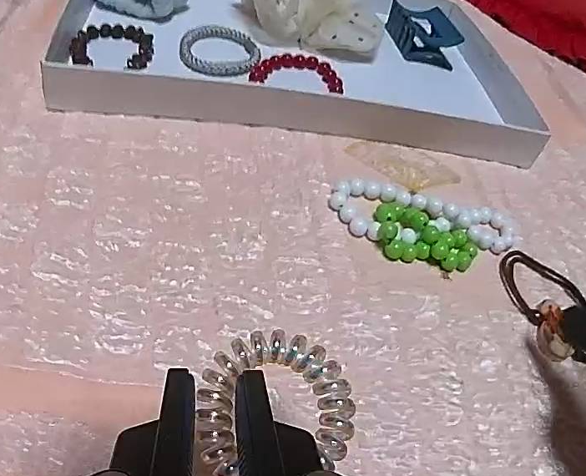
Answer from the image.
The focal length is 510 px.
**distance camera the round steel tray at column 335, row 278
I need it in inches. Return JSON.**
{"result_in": null}

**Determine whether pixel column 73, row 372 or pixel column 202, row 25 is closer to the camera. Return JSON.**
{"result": "pixel column 73, row 372"}

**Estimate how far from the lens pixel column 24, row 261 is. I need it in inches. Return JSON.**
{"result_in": 8.1}

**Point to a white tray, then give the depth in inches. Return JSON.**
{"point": [285, 112], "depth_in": 11.7}

